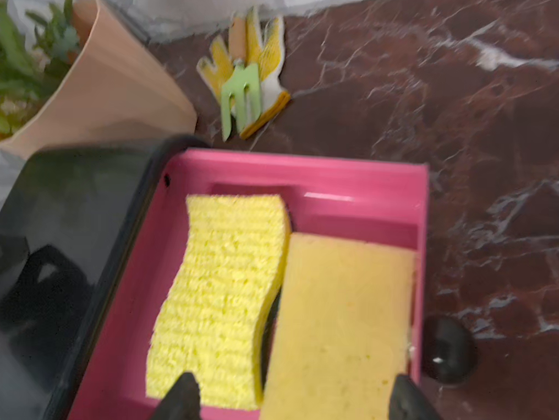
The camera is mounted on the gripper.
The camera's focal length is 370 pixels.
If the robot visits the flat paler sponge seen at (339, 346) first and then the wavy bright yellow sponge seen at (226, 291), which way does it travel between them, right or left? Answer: left
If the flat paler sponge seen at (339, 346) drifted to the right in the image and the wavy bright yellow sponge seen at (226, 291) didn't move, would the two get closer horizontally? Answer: no
